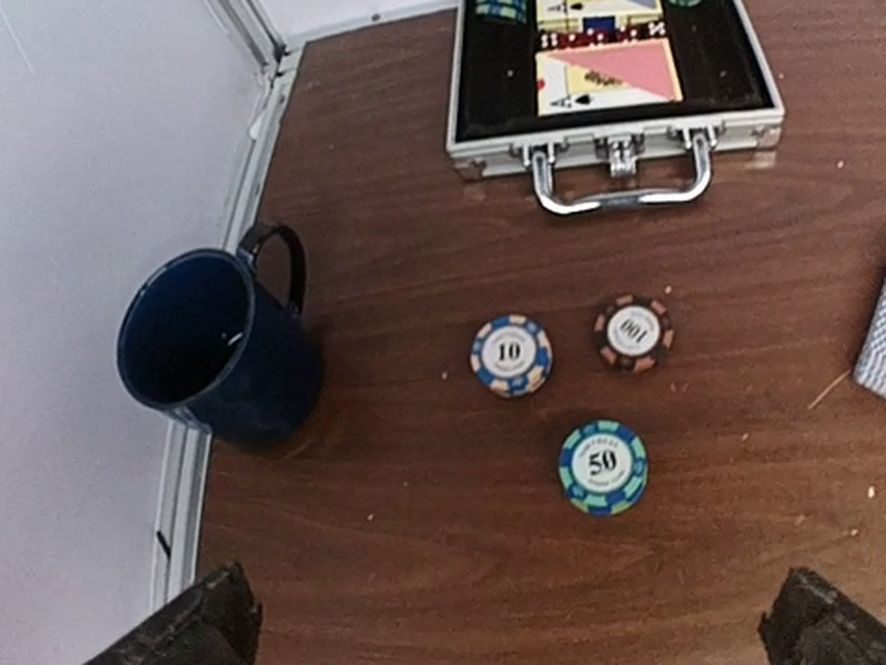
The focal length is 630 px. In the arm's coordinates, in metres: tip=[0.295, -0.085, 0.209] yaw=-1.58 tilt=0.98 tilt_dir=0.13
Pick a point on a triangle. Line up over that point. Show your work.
Triangle: at (643, 65)
Where the gripper would land: (591, 623)
Offset right in the image ≈ 0.054 m
Offset up in the image ≈ 0.322 m
Image right, in the arm's axes = (cos(yaw), sin(yaw)) = (cos(-1.58), sin(-1.58)) = (-0.009, -1.000)
Image up, in the arm's axes = (-sin(yaw), cos(yaw)) = (1.000, -0.009)
Move = offset right × image right + offset up × image up = 0.054 × (-0.009, -1.000) + 0.322 × (1.000, -0.009) = (0.322, -0.057) m
Target = tip + move = (0.295, -0.085) + (0.322, -0.057) = (0.617, -0.142) m
Distance to move = √(0.322² + (-0.057)²) = 0.327 m
Lined up before moving (within 0.02 m)? 0.327 ≥ 0.02, so no
